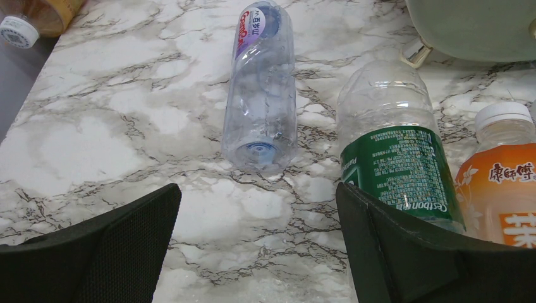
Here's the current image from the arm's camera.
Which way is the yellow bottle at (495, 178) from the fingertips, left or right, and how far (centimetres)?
right: 13.0
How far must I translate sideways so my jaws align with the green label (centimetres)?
right: 7.4
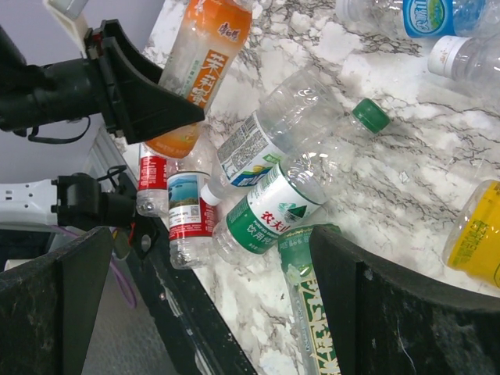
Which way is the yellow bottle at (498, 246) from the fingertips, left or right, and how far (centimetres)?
right: 17.2
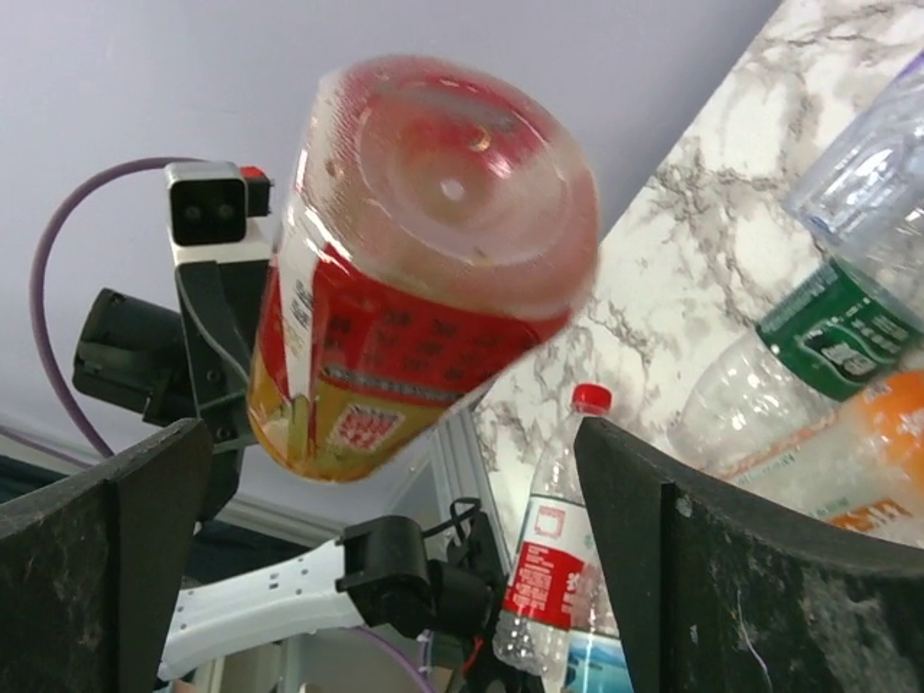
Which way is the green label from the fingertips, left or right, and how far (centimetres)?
right: 23.1
